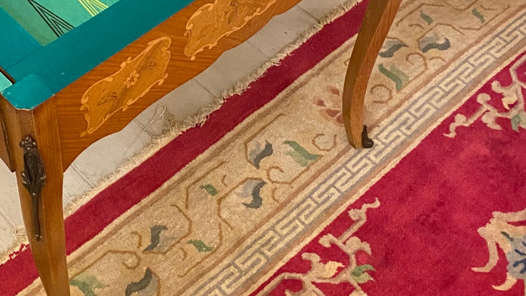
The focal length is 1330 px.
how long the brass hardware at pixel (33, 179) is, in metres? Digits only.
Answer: 0.12
